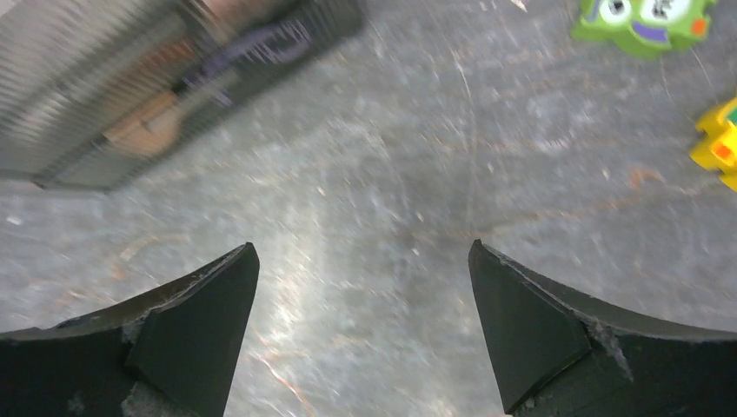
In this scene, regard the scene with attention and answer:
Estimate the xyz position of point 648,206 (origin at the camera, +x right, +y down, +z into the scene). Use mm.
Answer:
(180, -2, 238)

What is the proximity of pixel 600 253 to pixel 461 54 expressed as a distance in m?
0.16

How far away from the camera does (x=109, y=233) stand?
0.30 meters

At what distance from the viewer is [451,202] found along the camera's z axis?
10.12 inches

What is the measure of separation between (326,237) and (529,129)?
0.16m

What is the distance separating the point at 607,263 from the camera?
0.24 m

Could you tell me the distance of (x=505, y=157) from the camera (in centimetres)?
25.2

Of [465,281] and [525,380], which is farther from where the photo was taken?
[465,281]

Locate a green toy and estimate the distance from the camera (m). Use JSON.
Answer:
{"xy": [643, 22], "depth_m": 0.223}

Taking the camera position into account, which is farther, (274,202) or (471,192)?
(274,202)

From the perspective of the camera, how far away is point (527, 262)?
248 millimetres

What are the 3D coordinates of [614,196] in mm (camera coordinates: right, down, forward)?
(160, -8, 241)

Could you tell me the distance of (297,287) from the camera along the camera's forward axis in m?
0.27

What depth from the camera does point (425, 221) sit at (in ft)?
0.85

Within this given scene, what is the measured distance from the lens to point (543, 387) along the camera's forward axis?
0.09 metres

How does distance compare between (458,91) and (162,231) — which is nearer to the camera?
(458,91)

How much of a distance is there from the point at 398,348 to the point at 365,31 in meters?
0.23

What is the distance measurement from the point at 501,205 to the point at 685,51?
0.15 metres
